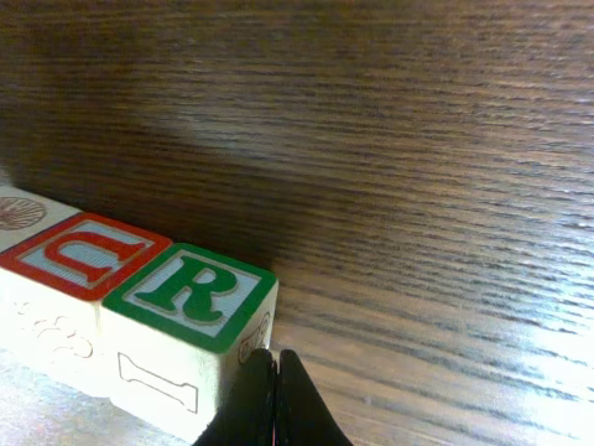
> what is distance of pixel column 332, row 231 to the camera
I'd estimate 92 mm.
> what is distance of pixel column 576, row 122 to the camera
I'd estimate 71 mm.
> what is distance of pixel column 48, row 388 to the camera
I'd estimate 161 mm.
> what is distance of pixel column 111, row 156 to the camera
I'd estimate 103 mm.
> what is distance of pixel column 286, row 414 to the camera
I'd estimate 65 mm.
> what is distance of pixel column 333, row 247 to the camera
I'd estimate 94 mm.
